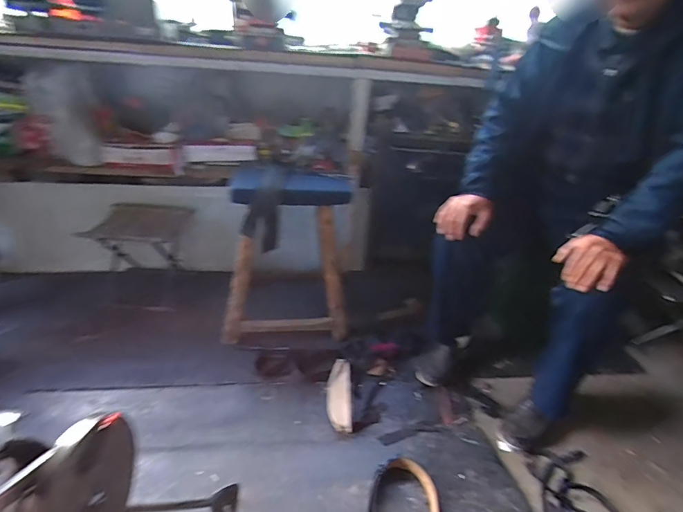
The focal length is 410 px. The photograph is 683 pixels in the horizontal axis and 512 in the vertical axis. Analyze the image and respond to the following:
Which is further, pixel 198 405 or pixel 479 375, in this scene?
pixel 479 375

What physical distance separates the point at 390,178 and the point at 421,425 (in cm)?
84.9

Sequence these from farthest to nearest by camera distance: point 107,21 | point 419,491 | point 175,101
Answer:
point 175,101 > point 107,21 > point 419,491

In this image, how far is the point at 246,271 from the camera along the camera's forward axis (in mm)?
1149

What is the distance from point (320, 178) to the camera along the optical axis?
120.7 centimetres

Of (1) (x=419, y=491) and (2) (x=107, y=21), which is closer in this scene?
(1) (x=419, y=491)

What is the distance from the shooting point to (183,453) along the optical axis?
3.058 feet

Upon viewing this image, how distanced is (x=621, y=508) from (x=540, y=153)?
77.1cm

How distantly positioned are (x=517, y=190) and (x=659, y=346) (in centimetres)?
63.3

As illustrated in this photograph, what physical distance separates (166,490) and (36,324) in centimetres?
66.2

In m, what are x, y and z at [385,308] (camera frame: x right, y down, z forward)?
(0.152, 0.180, 1.409)

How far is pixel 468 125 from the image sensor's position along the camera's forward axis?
1.322 meters

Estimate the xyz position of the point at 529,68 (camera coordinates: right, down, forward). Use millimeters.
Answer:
(396, -397, 864)

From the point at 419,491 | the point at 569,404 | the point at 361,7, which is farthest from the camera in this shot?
the point at 361,7

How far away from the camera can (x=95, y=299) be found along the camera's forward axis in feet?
4.117

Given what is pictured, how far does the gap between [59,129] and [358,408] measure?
1188 mm

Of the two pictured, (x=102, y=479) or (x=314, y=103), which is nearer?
(x=102, y=479)

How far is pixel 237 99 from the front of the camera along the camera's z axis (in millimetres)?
1364

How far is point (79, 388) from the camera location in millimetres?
1005

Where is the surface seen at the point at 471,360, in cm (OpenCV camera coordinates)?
(37.1, 29.9, 116.5)

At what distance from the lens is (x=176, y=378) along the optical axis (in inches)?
42.44

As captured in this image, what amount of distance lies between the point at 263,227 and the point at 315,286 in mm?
399

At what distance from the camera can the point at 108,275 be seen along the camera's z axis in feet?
4.427
